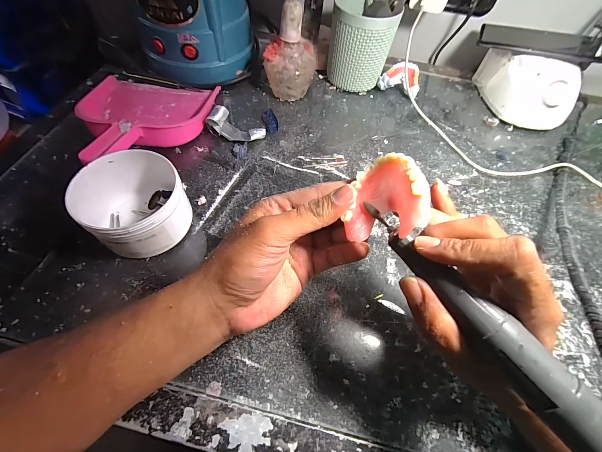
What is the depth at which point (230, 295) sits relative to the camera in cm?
17.7

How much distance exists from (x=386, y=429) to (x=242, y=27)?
0.520 m

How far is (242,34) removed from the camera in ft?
1.374

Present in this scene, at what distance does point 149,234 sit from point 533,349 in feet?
0.909

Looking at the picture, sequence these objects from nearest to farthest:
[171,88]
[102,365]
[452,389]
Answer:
[102,365] < [452,389] < [171,88]

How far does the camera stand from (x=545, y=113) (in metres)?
0.412

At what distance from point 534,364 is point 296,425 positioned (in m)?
0.168

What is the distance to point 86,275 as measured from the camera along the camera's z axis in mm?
262

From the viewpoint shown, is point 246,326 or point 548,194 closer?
point 246,326

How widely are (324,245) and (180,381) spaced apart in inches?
6.38

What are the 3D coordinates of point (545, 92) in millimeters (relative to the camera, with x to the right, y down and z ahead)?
(351, -192, 397)

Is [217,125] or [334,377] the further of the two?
[217,125]

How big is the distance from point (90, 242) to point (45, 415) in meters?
0.157

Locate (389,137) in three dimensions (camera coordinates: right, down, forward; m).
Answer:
(0.128, -0.129, 0.401)

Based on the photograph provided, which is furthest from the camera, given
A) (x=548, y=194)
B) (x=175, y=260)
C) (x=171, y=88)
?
(x=171, y=88)

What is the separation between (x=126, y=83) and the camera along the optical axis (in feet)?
1.326

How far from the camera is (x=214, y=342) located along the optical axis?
0.196 metres

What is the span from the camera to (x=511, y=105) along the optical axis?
420 mm

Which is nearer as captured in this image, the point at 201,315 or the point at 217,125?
the point at 201,315

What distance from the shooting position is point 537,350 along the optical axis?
0.457 feet

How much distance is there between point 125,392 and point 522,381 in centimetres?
22.5

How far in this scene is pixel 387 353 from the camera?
24.8 centimetres

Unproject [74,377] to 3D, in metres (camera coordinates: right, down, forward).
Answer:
(-0.132, 0.088, 0.161)
